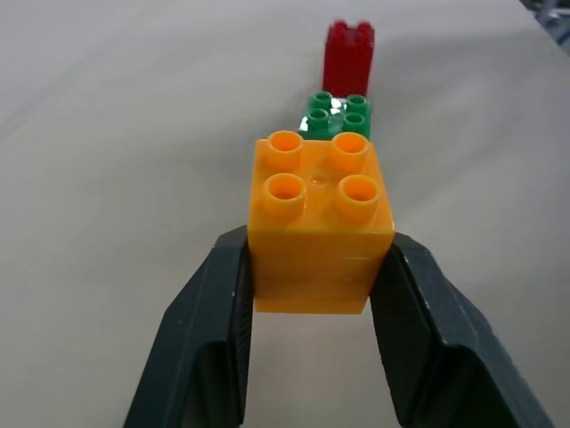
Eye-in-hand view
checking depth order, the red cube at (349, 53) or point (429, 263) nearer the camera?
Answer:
Point (429, 263)
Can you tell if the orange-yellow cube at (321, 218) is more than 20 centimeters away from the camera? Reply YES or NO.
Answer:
NO
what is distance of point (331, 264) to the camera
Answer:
8.2 centimeters
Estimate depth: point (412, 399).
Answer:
6.7 centimeters
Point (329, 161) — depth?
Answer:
8.9 centimeters
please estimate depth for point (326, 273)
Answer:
8.4 centimeters
